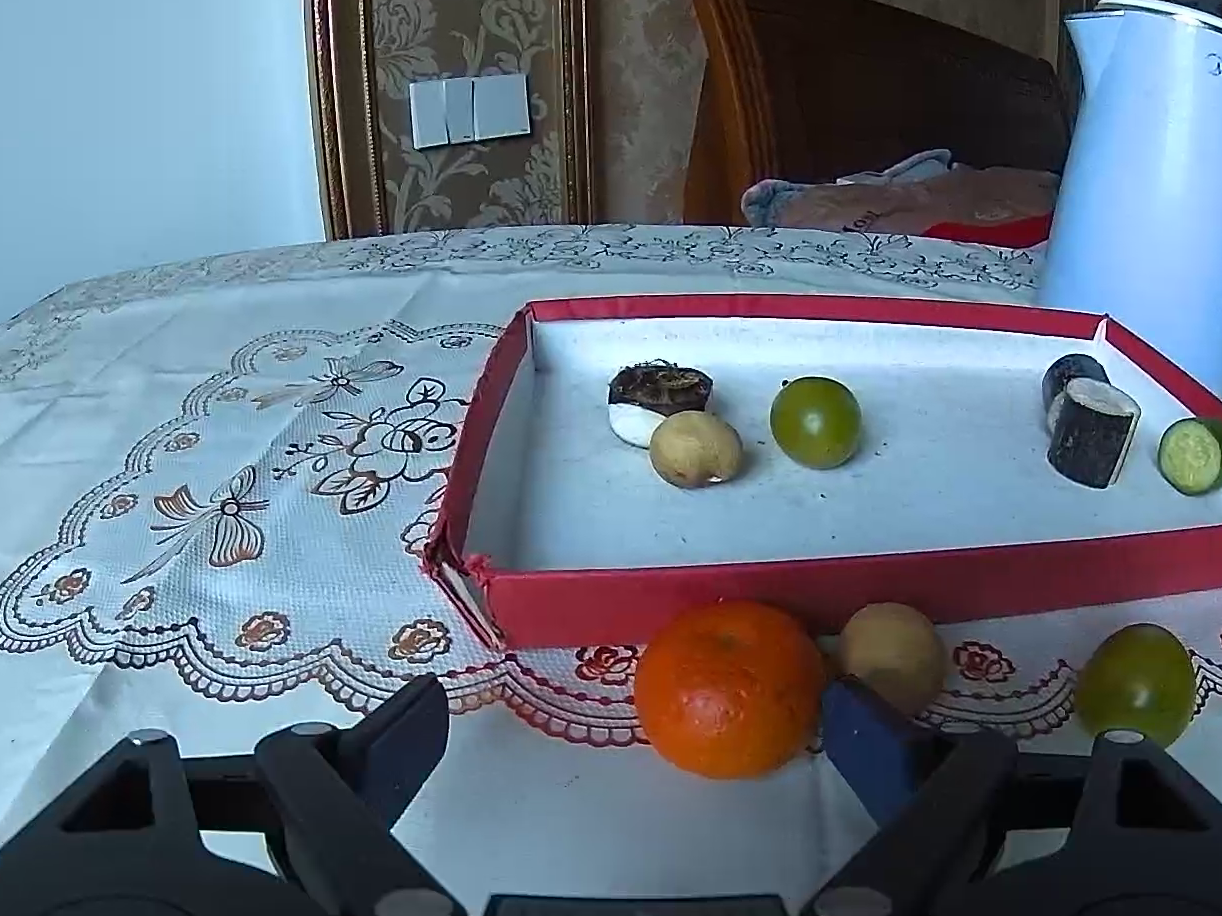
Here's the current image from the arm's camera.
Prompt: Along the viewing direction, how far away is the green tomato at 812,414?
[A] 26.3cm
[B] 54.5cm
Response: [A] 26.3cm

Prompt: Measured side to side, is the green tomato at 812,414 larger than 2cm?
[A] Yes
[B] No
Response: [A] Yes

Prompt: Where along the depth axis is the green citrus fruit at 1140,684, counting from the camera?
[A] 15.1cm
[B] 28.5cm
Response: [A] 15.1cm

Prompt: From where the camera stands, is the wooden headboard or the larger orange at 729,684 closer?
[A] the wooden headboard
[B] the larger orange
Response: [B] the larger orange

